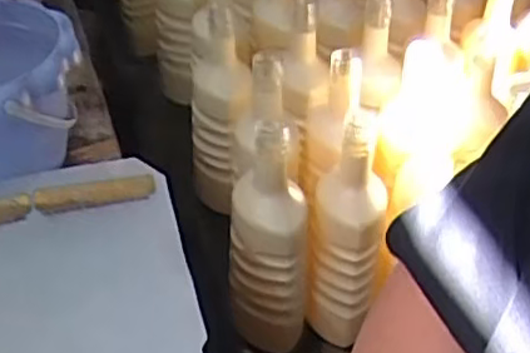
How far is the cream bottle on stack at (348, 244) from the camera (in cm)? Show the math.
Edges: (362, 111), (327, 342)
Real span ≈ 23.4 cm
Span in pixels = sqrt((362 - 327)^2 + (342 - 111)^2) = 234 px
Focal length ≈ 790 px
Depth = focal length * real span / span in pixels = 790 * 23.4 / 234 = 79.0 cm
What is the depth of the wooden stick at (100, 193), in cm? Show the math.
Edges: (32, 202), (156, 185)
Real span ≈ 9.9 cm
Span in pixels = sqrt((156 - 32)^2 + (202 - 185)^2) = 125 px
Depth = focal length * real span / span in pixels = 790 * 9.9 / 125 = 62.6 cm
